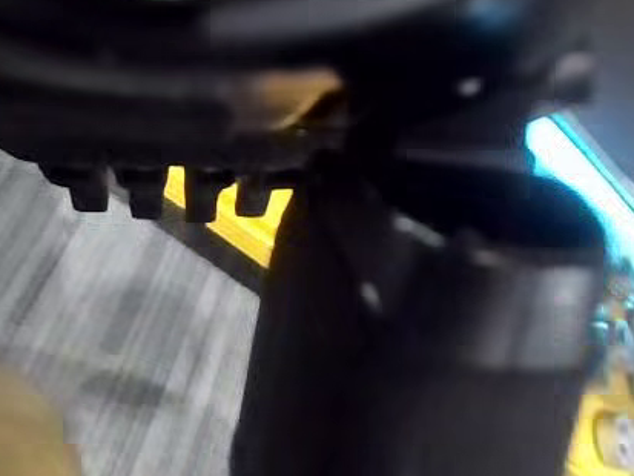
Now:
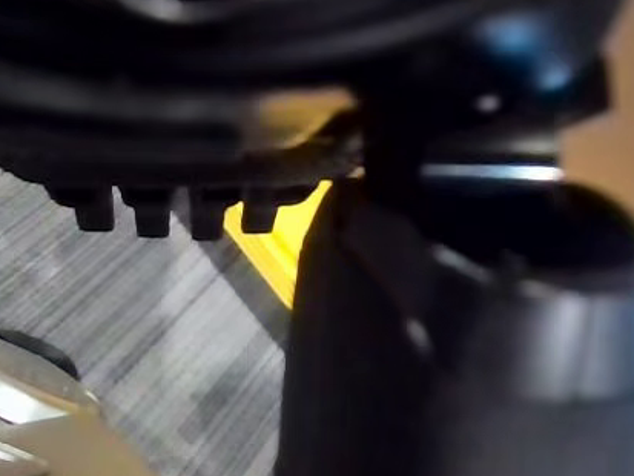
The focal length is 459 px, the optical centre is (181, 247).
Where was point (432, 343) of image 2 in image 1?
on the gripper
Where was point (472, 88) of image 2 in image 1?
on the gripper
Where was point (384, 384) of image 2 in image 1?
on the gripper
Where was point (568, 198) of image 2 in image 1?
on the gripper
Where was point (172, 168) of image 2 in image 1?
on the gripper
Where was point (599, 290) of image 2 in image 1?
on the gripper
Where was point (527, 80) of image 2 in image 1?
on the gripper
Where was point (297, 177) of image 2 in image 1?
on the gripper
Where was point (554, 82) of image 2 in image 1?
on the gripper
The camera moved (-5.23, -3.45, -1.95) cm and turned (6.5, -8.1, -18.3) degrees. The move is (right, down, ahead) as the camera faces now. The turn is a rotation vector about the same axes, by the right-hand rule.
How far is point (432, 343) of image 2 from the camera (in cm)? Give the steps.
Same point in image 1: it moves with the camera, so can't triangulate
Estimated depth ≈ 4.4 cm
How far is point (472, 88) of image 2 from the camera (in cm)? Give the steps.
Same point in image 1: it moves with the camera, so can't triangulate
Estimated depth ≈ 4.8 cm
